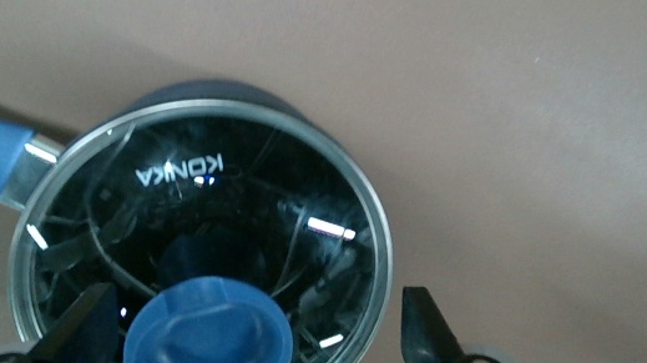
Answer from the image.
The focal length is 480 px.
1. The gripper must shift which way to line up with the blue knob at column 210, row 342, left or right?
left
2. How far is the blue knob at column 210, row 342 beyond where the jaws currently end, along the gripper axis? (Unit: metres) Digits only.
0.013
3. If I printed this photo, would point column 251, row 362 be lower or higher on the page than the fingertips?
lower
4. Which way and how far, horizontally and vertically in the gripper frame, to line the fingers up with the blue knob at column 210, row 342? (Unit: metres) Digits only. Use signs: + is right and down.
(-0.020, 0.025)
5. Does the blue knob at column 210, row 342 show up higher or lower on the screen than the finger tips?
lower
